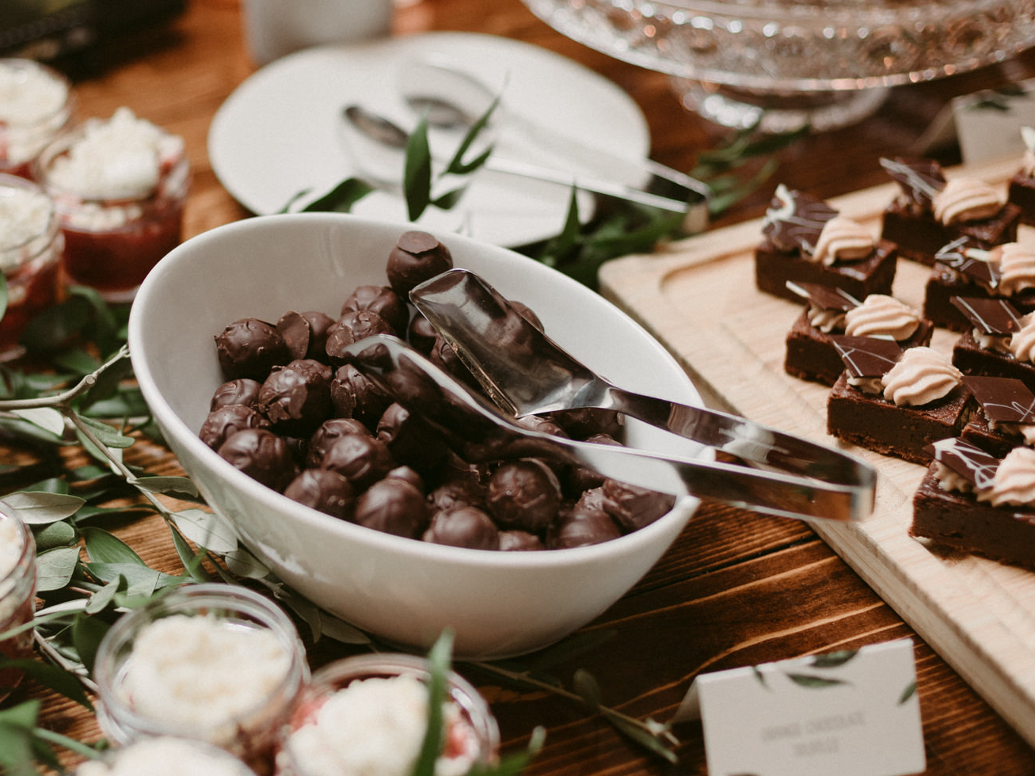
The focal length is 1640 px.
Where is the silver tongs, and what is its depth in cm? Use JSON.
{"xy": [598, 407], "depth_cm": 62.7}
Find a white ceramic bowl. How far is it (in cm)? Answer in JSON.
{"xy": [350, 549], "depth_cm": 55.8}
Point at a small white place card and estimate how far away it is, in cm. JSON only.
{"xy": [810, 723], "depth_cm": 58.6}
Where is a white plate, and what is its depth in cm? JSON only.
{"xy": [342, 76], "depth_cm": 95.8}
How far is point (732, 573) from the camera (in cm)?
67.2
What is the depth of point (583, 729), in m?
0.612
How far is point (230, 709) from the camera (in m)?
0.534
